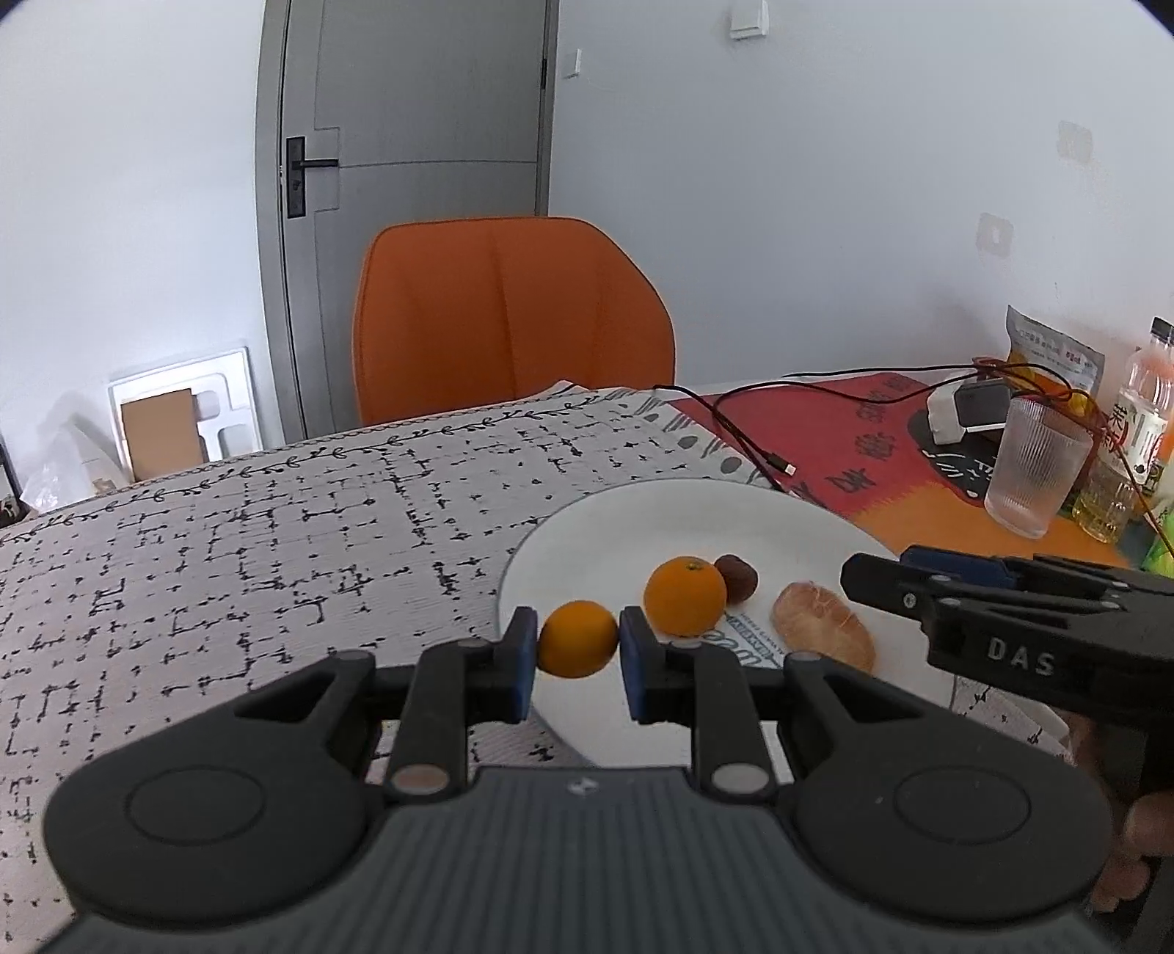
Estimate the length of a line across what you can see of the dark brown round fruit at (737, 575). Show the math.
Real span: about 2.4 cm
Endpoints: (730, 555), (746, 600)
Span in pixels = sqrt((746 - 730)^2 + (600 - 555)^2) = 48 px
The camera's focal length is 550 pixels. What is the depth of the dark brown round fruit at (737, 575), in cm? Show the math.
Depth = focal length * real span / span in pixels = 550 * 2.4 / 48 = 27.5 cm
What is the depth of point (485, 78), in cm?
126.0
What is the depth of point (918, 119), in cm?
55.8
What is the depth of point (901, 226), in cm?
66.0
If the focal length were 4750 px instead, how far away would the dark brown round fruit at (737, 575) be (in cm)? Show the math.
Depth = focal length * real span / span in pixels = 4750 * 2.4 / 48 = 237.5 cm
